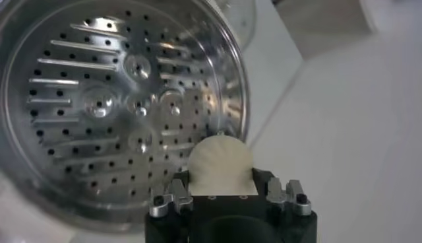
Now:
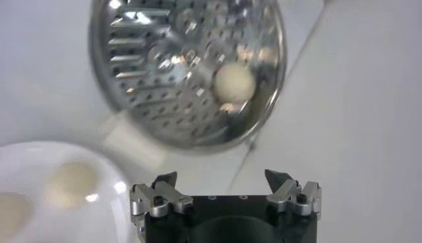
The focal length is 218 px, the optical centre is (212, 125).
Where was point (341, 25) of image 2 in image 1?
[316, 84]
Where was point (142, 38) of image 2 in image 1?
[77, 80]
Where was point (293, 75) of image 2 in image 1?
[267, 128]
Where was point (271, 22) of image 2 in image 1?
[235, 79]
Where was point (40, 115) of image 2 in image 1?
out of view
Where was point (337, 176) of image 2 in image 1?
out of view
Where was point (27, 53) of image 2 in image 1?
out of view
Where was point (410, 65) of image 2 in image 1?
[380, 137]
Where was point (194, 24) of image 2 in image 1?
[148, 70]
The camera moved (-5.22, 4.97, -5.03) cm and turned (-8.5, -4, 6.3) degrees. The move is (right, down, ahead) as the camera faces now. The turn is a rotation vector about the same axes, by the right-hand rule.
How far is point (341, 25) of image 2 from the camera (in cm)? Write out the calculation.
In image 1: (316, 84)
Lens distortion: small
Corrected for the turn = (316, 84) rotated by (8.5, 4, -6.3) degrees = (333, 34)
Parallax in y = 34 - 25 = 9 px, too small to triangulate
Estimated depth ≈ 64.7 cm
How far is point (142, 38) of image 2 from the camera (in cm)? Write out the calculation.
In image 1: (77, 80)
Lens distortion: small
Corrected for the turn = (77, 80) rotated by (8.5, 4, -6.3) degrees = (87, 62)
Parallax in x = 87 - 142 = -55 px
Pixels from centre = 87 - 212 = -125 px
Depth = (focal length · move right - pixels from centre · move ahead) / parallax = (218 · (-5.22) - (-125) · (-5.03)) / (-55) = (-1137.96 - 628.75) / (-55) = -1766.71 / (-55) = 32.1 cm
